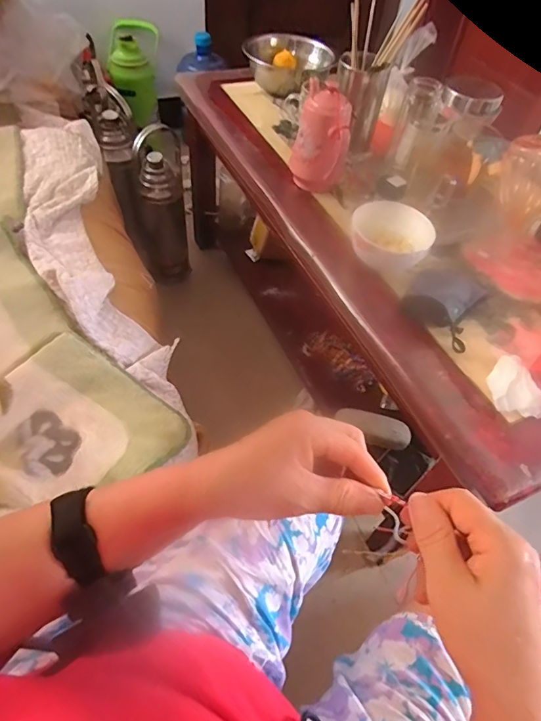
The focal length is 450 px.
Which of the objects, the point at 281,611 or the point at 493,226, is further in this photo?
the point at 493,226

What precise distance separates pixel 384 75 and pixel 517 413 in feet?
2.168

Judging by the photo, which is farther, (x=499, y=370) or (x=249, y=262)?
(x=249, y=262)

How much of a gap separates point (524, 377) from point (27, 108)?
1196 millimetres

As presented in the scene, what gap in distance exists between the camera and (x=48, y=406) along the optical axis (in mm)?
604

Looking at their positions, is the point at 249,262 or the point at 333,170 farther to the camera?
the point at 249,262

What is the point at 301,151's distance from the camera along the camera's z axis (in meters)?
0.813

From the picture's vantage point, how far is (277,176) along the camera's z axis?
0.888m

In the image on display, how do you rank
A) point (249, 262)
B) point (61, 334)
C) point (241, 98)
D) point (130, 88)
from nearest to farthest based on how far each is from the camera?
point (61, 334), point (241, 98), point (249, 262), point (130, 88)

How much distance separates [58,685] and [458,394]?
554 mm

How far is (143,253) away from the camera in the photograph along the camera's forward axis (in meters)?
1.335

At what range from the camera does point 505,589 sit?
237mm

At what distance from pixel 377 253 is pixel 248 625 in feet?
1.689

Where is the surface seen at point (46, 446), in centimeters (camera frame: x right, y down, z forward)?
(-28.7, 11.1, 57.8)

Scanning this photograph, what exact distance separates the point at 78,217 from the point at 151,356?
318mm

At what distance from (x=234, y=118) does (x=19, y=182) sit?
486 millimetres

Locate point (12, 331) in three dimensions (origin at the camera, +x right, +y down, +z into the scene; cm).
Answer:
(-37.3, -4.1, 65.2)

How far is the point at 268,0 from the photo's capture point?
1938mm

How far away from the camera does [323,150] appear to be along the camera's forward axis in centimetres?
79.4

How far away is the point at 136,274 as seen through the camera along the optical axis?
0.789 metres

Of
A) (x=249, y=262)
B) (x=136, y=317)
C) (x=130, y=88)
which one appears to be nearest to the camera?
(x=136, y=317)

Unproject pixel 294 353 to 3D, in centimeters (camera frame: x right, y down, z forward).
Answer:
(6.1, -1.7, 114.1)

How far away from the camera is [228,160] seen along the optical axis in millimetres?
989
